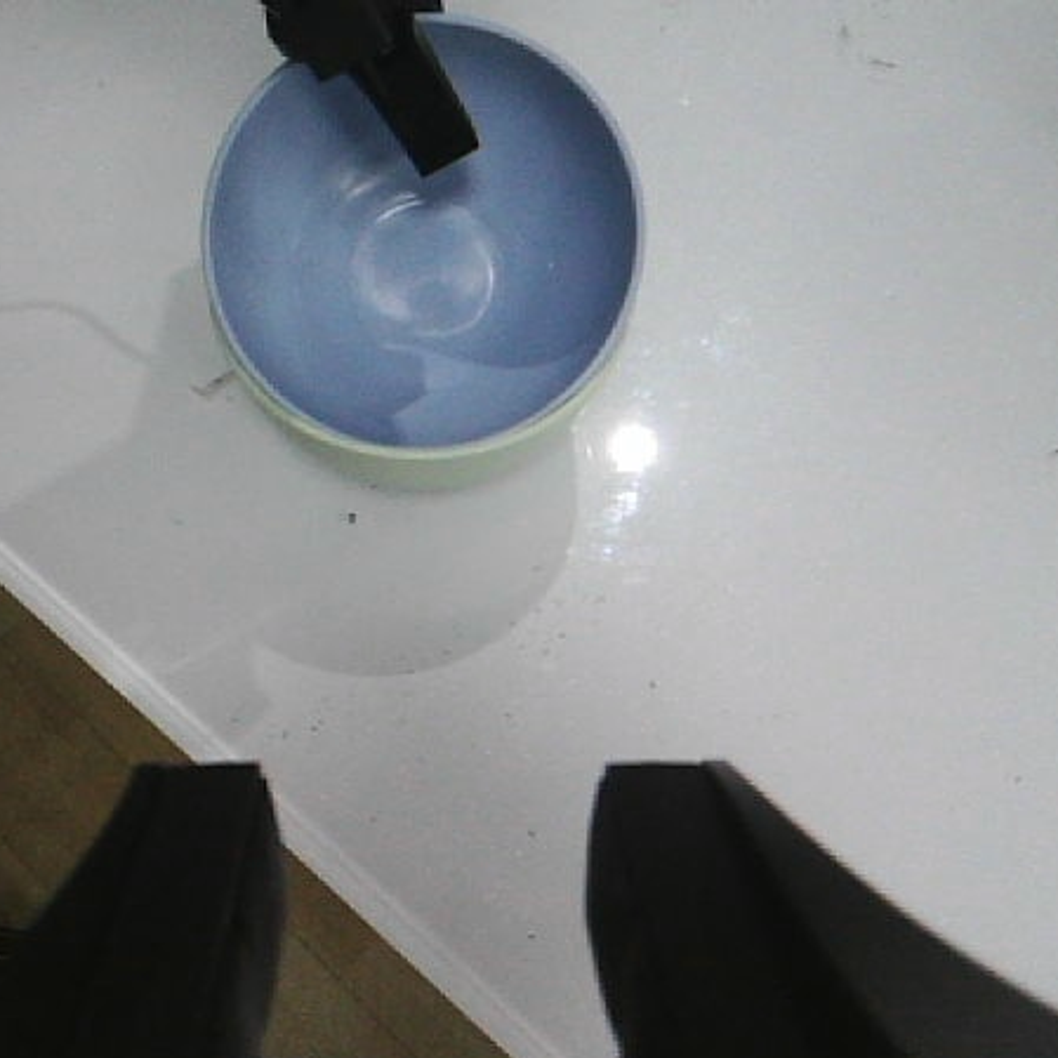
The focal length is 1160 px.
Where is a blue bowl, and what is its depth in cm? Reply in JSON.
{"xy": [411, 316], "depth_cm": 40.5}
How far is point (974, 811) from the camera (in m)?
0.35
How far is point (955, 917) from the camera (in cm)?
33.2
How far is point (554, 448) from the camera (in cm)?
40.4
